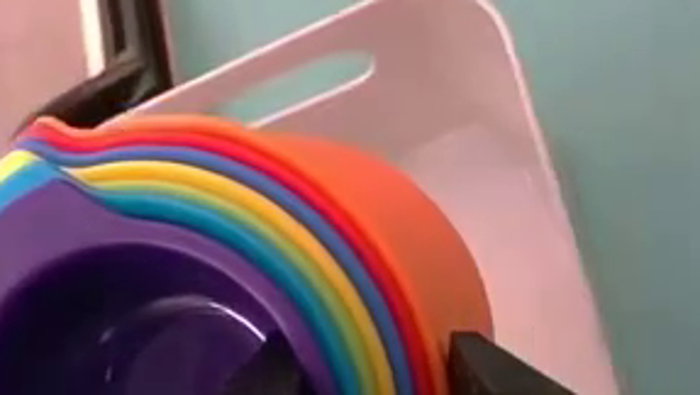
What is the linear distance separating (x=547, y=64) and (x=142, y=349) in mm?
174

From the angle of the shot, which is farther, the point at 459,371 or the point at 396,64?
the point at 396,64

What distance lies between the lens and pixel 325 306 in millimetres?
89

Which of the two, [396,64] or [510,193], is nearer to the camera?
[396,64]

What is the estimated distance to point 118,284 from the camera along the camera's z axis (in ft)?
0.347

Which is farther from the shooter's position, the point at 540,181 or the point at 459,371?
the point at 540,181

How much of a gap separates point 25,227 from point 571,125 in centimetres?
17.5

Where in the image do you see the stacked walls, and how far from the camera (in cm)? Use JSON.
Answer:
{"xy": [379, 366], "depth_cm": 8.8}

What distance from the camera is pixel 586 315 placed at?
22.0cm

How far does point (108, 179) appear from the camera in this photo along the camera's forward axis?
10.1 cm

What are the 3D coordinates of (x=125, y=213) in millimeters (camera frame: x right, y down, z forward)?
(-29, 2, 99)

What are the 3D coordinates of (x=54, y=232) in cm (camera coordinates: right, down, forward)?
(-3.9, 0.5, 10.2)

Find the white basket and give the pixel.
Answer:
(481, 98)

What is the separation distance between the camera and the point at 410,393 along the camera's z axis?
8.9 centimetres

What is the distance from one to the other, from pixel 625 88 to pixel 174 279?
0.171 m

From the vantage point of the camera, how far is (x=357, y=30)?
203 mm

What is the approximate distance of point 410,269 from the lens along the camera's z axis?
0.095 m

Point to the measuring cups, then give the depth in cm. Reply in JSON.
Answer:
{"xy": [250, 269], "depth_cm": 9.3}

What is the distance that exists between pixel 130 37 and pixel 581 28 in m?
0.171

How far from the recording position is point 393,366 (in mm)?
89
